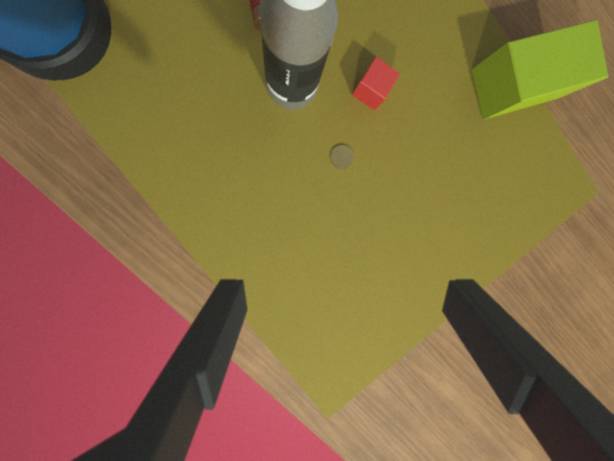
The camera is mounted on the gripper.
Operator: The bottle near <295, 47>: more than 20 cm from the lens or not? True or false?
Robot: false
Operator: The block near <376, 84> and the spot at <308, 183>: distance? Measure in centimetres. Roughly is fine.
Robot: ~10 cm
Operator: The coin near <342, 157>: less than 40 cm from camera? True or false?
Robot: true
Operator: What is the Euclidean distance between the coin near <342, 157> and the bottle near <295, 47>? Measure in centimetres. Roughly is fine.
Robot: ~10 cm
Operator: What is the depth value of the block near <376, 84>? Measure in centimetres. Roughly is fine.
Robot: It's about 22 cm away.
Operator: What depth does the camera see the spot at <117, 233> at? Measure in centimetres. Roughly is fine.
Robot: Roughly 22 cm from the viewpoint.
